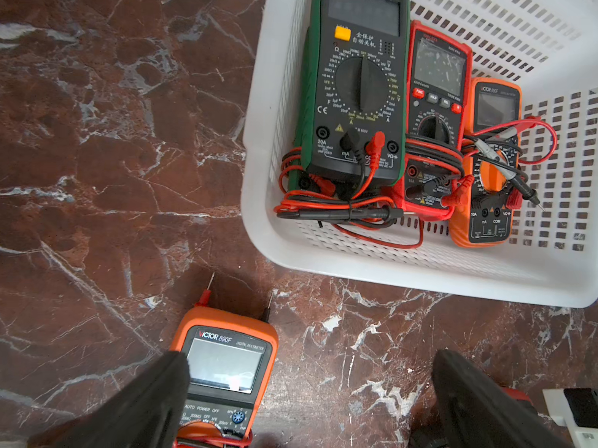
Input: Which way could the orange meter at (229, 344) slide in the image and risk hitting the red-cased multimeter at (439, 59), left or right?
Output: right
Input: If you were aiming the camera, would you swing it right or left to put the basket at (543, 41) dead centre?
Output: right
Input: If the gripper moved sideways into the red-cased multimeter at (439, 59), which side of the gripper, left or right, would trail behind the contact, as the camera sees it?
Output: left
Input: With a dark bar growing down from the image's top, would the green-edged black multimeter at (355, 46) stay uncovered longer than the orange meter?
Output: no
